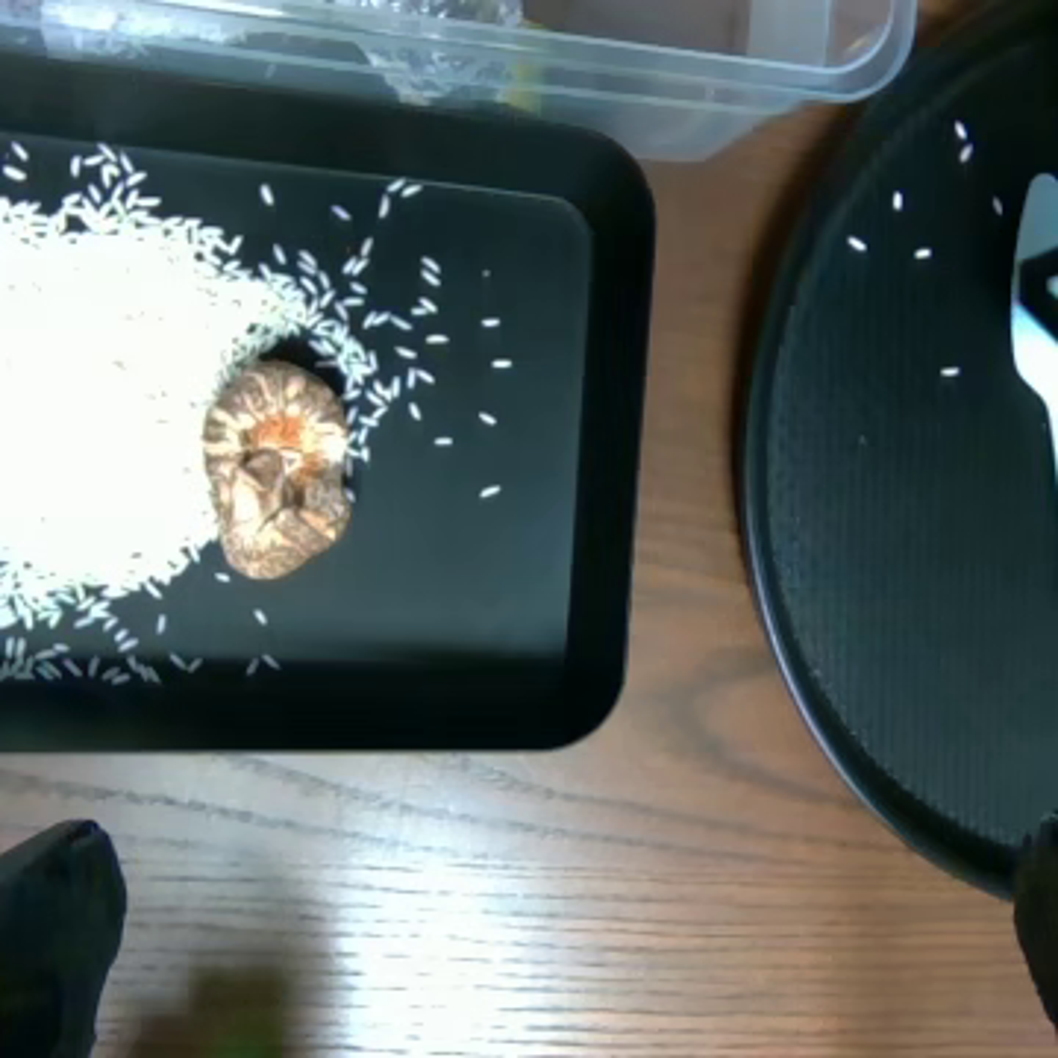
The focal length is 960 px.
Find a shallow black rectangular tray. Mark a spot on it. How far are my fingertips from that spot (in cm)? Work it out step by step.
Where the fingertips would meet: pixel (563, 867), depth ~ 9.5 cm
Shallow black rectangular tray: pixel (451, 627), depth ~ 32.3 cm
Ahead = object depth - fingertip depth = 32.3 - 9.5 = 22.8 cm
Right of the fingertips ~ -4.0 cm
Down from the fingertips ~ -0.1 cm
Distance = sqrt(ahead**2 + right**2 + down**2) = sqrt(22.8**2 + (-4.0)**2 + (-0.1)**2) = 23.1 cm
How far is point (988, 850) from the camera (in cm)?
37.4
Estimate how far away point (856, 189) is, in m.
0.34
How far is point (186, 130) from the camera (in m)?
0.28
